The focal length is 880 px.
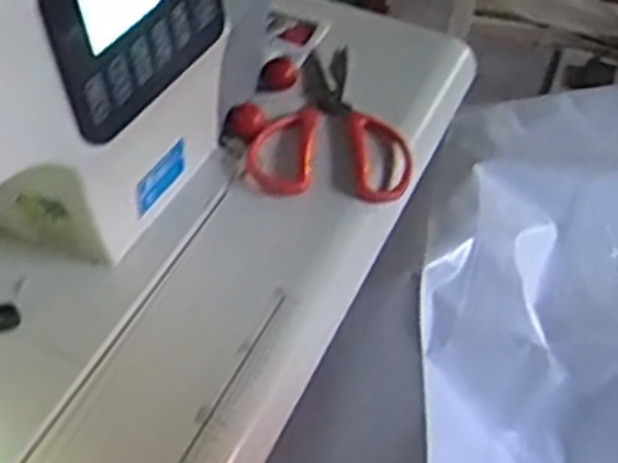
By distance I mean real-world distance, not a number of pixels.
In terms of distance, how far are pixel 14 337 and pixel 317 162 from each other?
0.250m

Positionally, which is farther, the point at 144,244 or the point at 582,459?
the point at 582,459

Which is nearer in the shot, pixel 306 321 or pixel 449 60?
pixel 306 321

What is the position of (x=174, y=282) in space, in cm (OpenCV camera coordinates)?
(-8.6, 3.3, 56.6)

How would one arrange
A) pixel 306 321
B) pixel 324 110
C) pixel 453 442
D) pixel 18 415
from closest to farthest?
1. pixel 18 415
2. pixel 306 321
3. pixel 324 110
4. pixel 453 442

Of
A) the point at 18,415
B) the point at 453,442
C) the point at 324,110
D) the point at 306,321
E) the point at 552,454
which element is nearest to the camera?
the point at 18,415

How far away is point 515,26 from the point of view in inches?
87.67

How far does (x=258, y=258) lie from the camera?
1.964 feet

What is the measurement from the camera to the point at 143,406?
512 mm

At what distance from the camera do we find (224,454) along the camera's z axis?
51.0cm

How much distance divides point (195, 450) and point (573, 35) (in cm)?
190.3

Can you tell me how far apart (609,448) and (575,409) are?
0.057 meters

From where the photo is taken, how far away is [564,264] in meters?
0.907

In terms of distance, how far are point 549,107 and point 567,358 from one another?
0.318m

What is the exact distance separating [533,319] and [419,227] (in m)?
0.156

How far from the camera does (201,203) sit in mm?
656

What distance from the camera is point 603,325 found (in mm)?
846

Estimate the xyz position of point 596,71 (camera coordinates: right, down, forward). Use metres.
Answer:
(0.652, -0.364, 1.979)

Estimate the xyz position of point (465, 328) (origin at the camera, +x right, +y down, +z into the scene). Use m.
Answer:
(0.149, 0.093, 0.831)

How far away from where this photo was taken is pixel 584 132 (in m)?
0.983

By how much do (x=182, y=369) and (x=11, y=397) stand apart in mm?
102

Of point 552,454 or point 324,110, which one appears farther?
point 552,454

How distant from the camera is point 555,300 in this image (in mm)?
881
